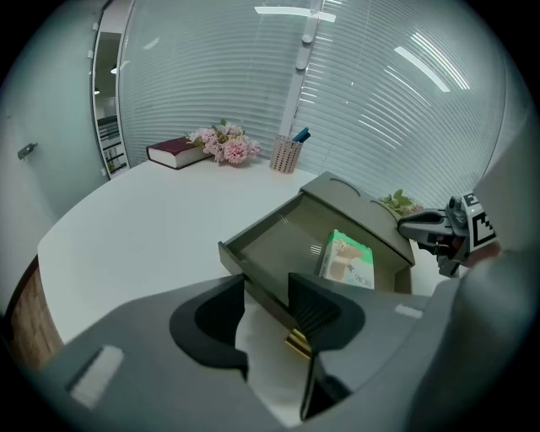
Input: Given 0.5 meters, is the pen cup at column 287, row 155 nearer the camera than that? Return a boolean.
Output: true
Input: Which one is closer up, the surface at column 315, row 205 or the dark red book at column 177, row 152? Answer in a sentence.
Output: Of the two, the surface at column 315, row 205 and the dark red book at column 177, row 152, the one nearest the camera is the surface at column 315, row 205.
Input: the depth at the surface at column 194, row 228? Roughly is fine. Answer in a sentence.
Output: Seen from the camera, the surface at column 194, row 228 lies at a depth of 0.17 meters.
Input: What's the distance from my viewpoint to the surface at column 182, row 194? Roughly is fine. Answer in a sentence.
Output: The surface at column 182, row 194 appears at a camera distance of 0.22 meters.
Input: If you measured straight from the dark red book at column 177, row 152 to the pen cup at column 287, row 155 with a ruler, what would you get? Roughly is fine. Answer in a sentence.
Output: The real-world distance between the dark red book at column 177, row 152 and the pen cup at column 287, row 155 is approximately 0.29 meters.
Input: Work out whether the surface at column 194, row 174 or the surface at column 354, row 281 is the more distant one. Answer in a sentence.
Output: Of the two, the surface at column 194, row 174 and the surface at column 354, row 281, the farther is the surface at column 194, row 174.
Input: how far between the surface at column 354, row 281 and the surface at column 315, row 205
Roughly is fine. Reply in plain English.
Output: Straight-line distance, the surface at column 354, row 281 to the surface at column 315, row 205: 0.13 meters.
